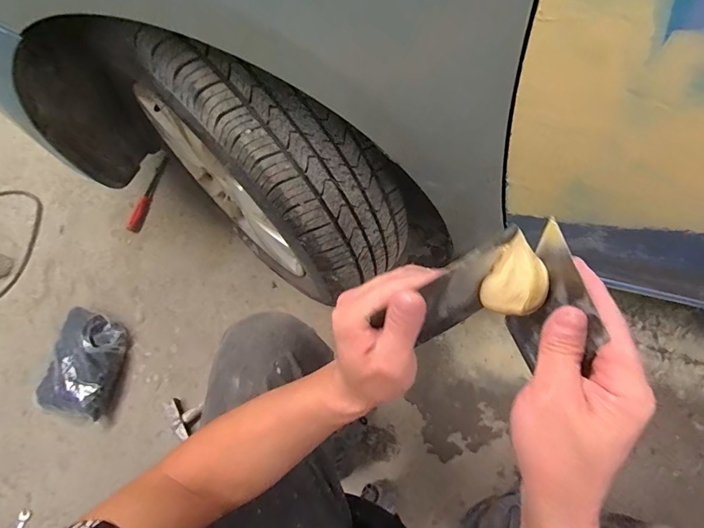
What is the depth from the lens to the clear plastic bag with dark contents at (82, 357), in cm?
89.3
